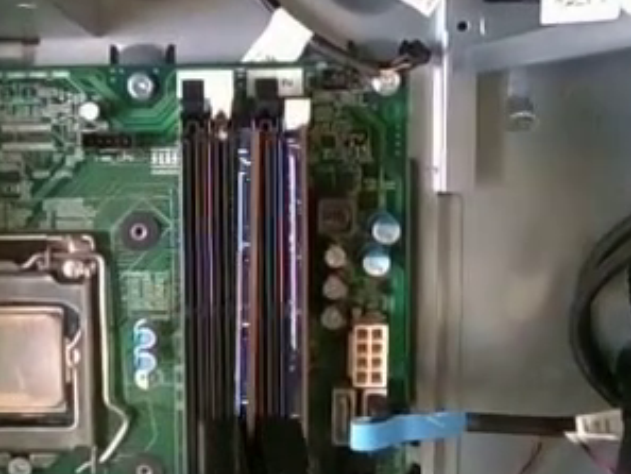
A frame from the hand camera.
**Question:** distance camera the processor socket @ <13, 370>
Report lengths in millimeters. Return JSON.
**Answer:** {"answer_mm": 244}

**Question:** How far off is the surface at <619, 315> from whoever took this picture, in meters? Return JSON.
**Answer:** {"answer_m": 0.289}

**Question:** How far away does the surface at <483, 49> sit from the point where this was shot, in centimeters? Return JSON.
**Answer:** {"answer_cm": 24.2}

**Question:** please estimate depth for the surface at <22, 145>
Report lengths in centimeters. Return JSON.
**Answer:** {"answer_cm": 23.9}

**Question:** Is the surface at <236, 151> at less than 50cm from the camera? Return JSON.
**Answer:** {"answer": true}

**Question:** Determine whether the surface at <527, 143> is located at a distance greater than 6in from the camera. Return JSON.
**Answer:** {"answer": true}

